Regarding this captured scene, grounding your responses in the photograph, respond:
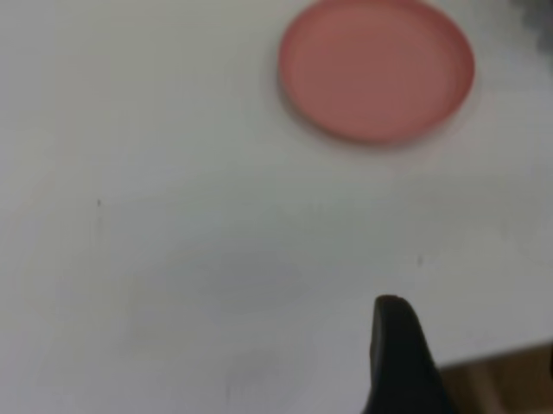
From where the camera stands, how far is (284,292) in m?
0.357

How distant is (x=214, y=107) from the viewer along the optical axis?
0.430 m

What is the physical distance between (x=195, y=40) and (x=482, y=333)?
33.2 cm

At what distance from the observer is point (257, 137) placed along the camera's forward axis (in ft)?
1.371

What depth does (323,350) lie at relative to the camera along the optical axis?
340 mm

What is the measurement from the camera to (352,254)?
0.374 metres

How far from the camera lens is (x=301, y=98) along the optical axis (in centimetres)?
44.1

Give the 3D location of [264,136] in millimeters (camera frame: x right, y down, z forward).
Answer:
(-14, -61, 418)

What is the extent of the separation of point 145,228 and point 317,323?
137mm

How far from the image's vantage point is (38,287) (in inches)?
14.17

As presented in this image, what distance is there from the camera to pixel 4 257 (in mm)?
369

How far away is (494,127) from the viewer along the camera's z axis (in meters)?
0.430

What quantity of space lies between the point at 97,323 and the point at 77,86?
0.202 m

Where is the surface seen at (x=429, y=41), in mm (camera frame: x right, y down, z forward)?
(131, -152, 473)

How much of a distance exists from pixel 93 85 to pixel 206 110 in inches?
3.73

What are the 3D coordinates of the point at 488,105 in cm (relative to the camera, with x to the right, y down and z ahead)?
(17.0, -8.9, 44.0)

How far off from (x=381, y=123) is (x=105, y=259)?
0.777ft

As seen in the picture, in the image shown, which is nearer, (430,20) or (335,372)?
(335,372)

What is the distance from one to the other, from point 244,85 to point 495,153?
0.209 m
